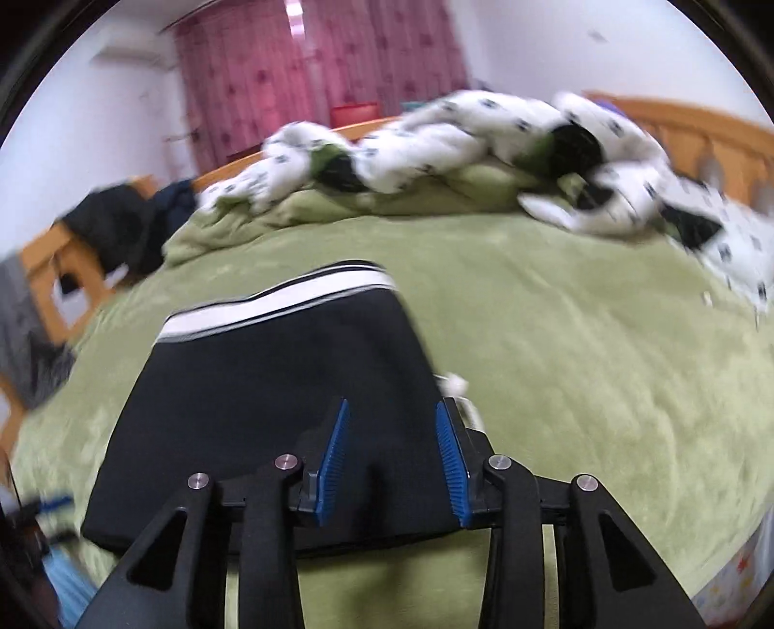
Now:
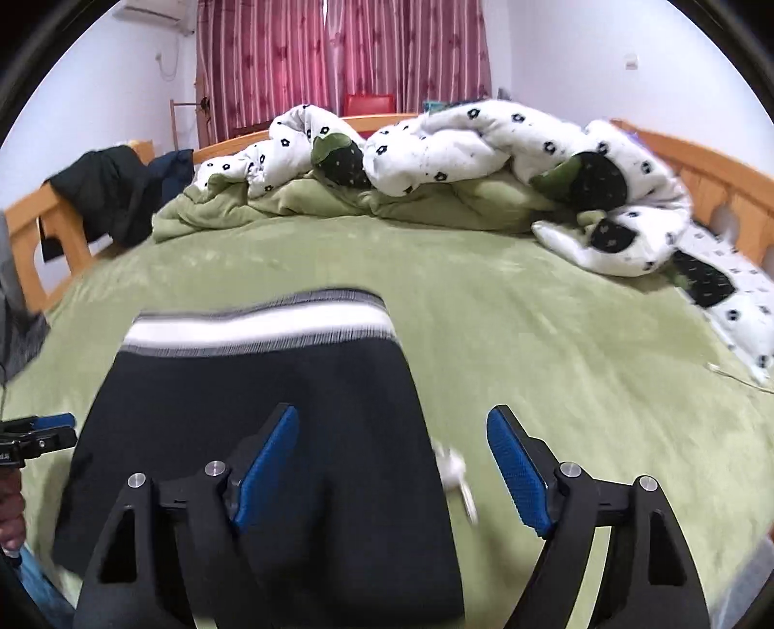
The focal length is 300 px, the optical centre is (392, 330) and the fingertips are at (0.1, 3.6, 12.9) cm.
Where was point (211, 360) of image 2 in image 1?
[240, 331]
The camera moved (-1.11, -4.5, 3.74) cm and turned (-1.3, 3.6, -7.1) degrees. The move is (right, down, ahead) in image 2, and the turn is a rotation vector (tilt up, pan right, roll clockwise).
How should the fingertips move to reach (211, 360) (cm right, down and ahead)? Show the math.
Match in image 1: (240, 331)
Lens distortion: too large to triangulate
Depth ≈ 19.9 cm
Right of the camera ≈ -13.9 cm
Down from the camera ≈ 2.3 cm
Offset = (right, down, depth) - fingertips = (-13.9, 2.3, 19.9) - (0.1, 3.6, 12.9) = (-14.0, -1.3, 7.0) cm
Between the fingers? no
